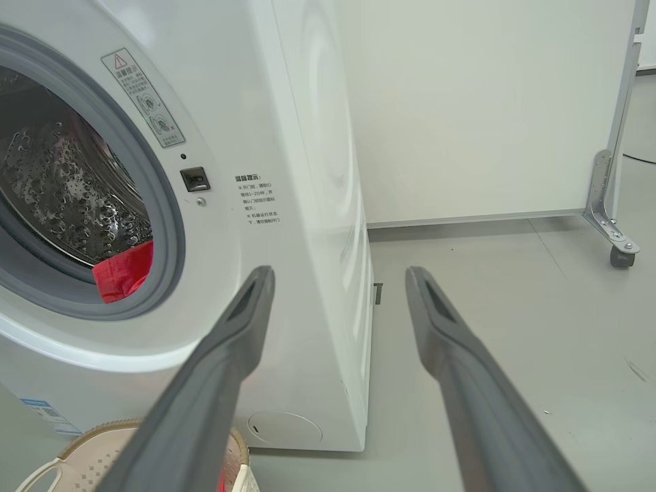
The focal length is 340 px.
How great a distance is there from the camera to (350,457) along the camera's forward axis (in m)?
0.49

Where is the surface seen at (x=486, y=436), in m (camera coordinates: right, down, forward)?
(0.028, 0.034, 0.057)

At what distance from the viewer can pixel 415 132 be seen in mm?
813

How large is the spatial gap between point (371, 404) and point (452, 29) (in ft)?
2.46

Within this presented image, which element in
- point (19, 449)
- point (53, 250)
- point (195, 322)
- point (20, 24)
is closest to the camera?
point (20, 24)

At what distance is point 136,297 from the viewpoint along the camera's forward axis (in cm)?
37.2

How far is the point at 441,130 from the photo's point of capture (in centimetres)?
80.2

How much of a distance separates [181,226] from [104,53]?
145 millimetres

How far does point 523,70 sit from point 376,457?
0.80m

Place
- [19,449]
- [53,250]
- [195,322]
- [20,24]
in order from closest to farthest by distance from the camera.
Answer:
[20,24] → [195,322] → [53,250] → [19,449]

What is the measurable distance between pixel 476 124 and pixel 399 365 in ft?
1.86

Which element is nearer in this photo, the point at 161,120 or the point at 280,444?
the point at 161,120

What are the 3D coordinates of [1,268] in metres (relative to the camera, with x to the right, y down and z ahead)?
(-0.403, 0.028, 0.391)

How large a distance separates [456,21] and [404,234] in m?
0.53

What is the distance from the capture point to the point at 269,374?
39.1 cm

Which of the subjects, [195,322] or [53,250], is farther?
[53,250]

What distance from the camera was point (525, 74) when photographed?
2.374 ft

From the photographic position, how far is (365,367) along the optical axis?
0.55 m

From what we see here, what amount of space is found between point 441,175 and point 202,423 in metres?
0.88

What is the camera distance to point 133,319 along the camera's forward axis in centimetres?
39.9

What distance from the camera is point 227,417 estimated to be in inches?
2.66

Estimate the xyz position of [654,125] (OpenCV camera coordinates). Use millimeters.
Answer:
(1459, -541, 1491)

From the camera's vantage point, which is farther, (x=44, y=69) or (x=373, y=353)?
(x=373, y=353)
